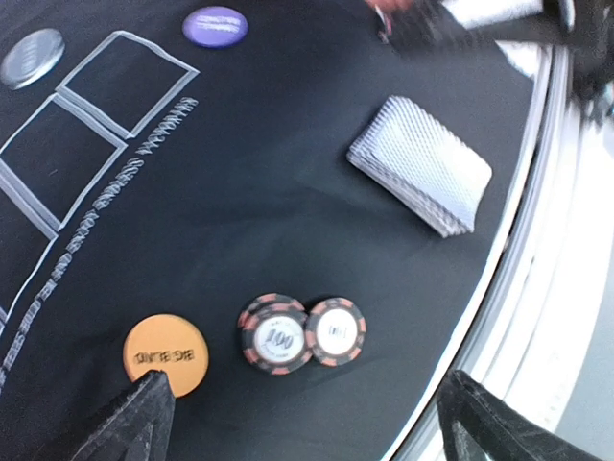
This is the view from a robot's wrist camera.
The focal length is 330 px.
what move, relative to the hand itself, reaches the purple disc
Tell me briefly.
You'd move 0.074 meters left, 0.137 meters up and 0.210 meters forward.
